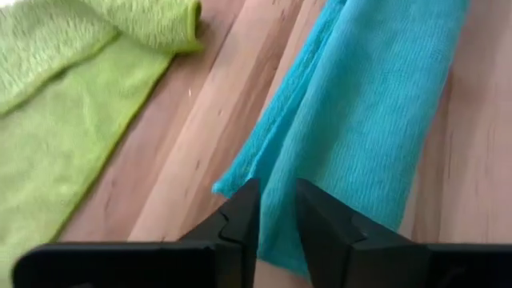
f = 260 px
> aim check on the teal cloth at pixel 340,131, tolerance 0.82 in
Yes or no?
no
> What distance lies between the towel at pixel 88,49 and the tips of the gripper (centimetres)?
19.2 cm.
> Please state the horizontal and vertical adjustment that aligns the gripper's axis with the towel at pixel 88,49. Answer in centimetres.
The in-plane displacement from the gripper axis to the towel at pixel 88,49 amounts to 14.2 cm to the left and 5.9 cm up.
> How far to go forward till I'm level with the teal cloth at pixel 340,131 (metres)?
That'd be 0.018 m.
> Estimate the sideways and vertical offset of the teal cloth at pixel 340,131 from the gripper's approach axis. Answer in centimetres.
You'd move 2.8 cm to the right and 2.1 cm up.
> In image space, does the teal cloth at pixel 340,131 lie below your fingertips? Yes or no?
No.
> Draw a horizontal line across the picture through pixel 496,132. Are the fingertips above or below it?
In the picture, the fingertips are below pixel 496,132.
